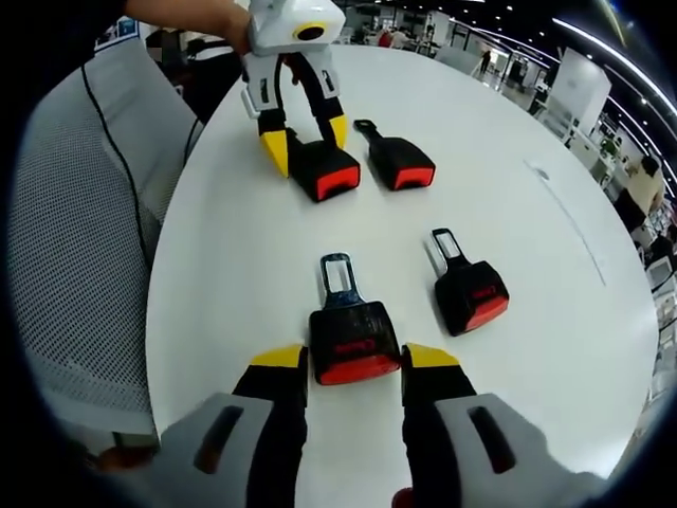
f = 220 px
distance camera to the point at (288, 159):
0.21 m
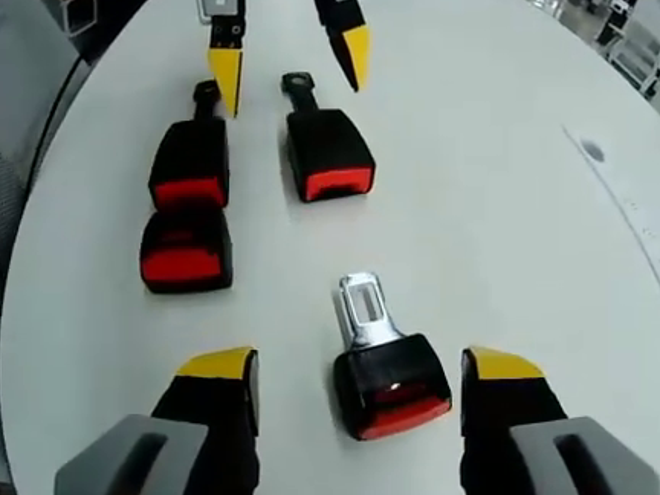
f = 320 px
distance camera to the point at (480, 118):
0.30 m
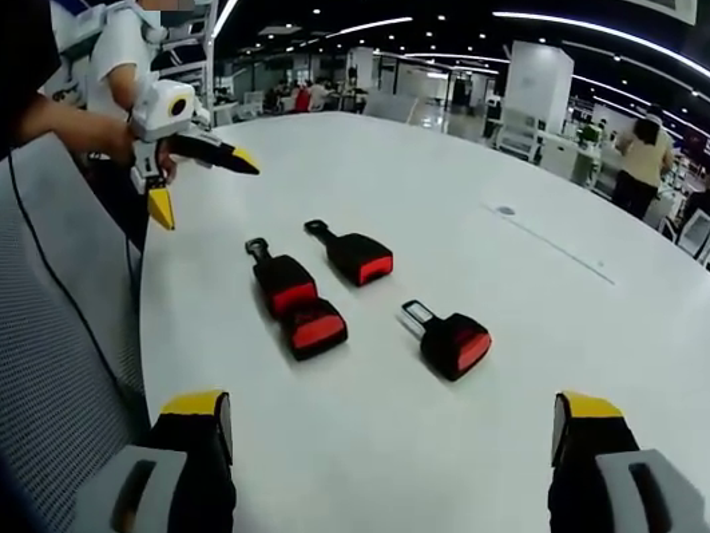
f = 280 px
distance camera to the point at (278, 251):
0.38 m
